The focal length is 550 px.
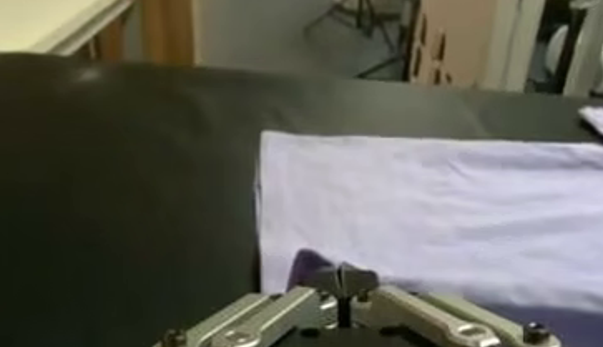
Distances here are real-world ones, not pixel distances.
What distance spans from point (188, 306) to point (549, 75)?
112.92 inches

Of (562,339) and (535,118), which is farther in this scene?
(535,118)

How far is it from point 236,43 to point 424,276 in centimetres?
294.6

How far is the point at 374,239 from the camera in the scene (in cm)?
36.5

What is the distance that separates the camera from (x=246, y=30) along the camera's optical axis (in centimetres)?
334.2

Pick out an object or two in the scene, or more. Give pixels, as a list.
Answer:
- corner fabric (303, 268)

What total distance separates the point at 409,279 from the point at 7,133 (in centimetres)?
34.7

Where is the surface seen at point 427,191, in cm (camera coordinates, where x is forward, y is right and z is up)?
(41.9, 9.7, -1.4)

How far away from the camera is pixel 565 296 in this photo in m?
0.327

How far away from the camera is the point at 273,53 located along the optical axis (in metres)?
3.030

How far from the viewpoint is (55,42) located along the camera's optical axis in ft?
2.294

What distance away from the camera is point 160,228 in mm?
367

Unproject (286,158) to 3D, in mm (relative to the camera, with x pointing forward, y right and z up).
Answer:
(442, -12, 12)

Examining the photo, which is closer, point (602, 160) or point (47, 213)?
point (47, 213)

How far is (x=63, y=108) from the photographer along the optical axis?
500 mm

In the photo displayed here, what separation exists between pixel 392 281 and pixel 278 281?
0.229ft

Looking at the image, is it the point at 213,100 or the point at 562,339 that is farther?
the point at 213,100

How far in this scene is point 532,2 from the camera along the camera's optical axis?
1.220 m
